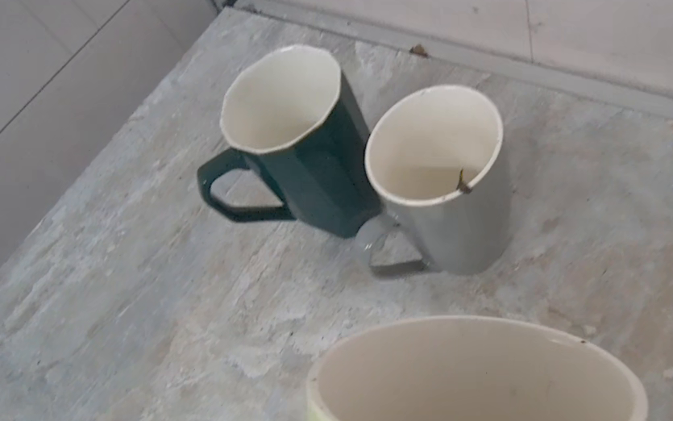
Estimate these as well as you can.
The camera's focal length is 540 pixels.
Depth of pixel 141,151 from the viewer?

60.0 cm

Is pixel 197,303 nearer to the camera than pixel 108,188, or the other way round?

Pixel 197,303

How much is the distance from pixel 243,83 to pixel 442,52?

21.7 cm

Where along the depth axis is pixel 243,83, counting from the camera?

39.6 cm

What's the depth of pixel 213,394 in this frame?

40.8 cm

